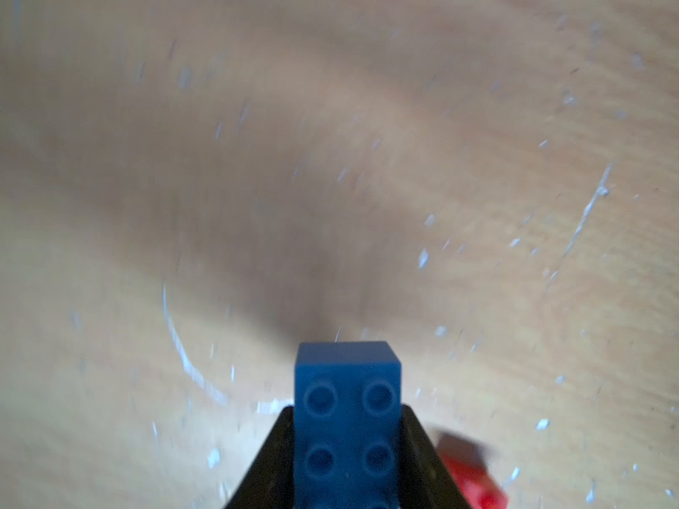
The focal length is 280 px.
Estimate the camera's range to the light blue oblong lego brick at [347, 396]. around 8.0 cm
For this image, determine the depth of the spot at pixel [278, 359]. around 15.4 cm
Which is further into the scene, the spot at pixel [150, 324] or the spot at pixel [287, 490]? the spot at pixel [150, 324]
